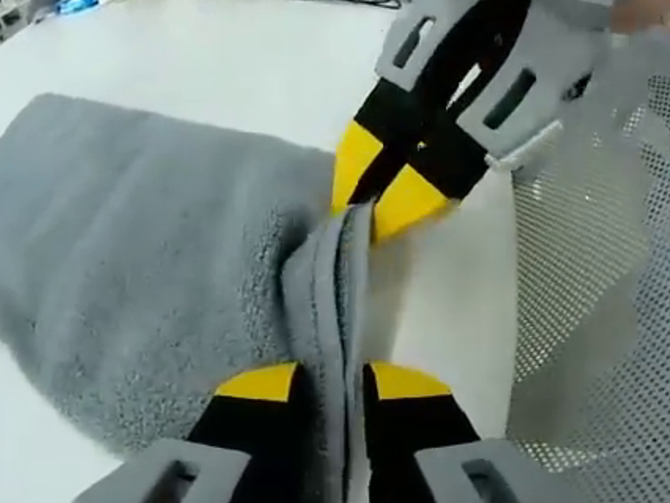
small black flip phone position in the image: no small black flip phone visible
grey towel in view: yep
